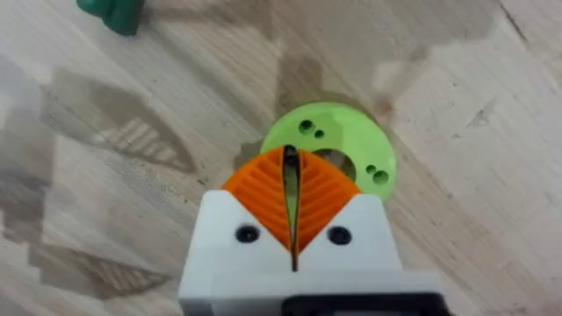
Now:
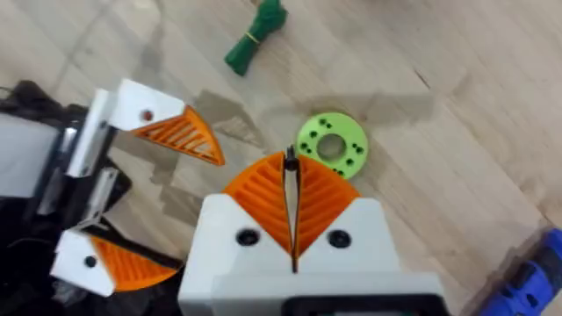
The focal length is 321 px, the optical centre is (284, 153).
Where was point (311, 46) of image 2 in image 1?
out of view
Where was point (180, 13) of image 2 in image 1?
out of view
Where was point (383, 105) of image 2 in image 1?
[427, 83]
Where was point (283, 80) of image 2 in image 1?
[218, 39]
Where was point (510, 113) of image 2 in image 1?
out of view
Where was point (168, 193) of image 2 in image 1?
[42, 254]
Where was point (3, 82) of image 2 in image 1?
out of view
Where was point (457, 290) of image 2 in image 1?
out of view
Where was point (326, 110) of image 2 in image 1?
[312, 97]
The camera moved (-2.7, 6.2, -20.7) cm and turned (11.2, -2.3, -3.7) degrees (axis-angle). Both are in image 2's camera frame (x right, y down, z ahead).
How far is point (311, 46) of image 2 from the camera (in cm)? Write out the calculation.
In image 1: out of view, so can't triangulate
Depth by eye ≈ 40.3 cm
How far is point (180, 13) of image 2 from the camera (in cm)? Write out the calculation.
In image 1: out of view, so can't triangulate
Depth by eye ≈ 41.0 cm
